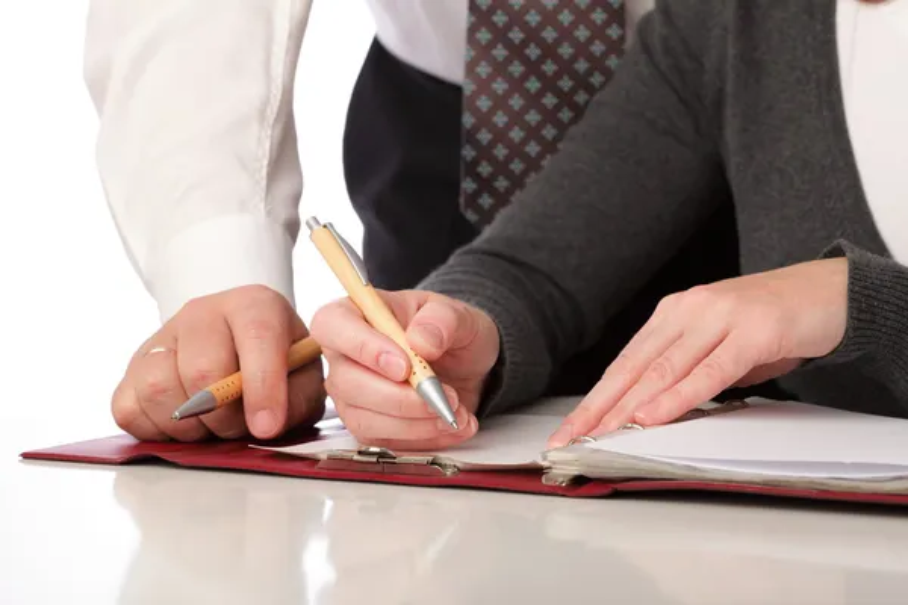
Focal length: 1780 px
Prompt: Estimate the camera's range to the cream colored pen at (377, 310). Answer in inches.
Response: 37.4 inches.

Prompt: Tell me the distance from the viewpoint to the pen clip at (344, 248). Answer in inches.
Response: 38.8 inches.

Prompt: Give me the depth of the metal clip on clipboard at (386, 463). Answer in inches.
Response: 35.3 inches.

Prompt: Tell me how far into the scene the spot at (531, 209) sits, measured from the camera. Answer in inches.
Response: 48.0 inches.

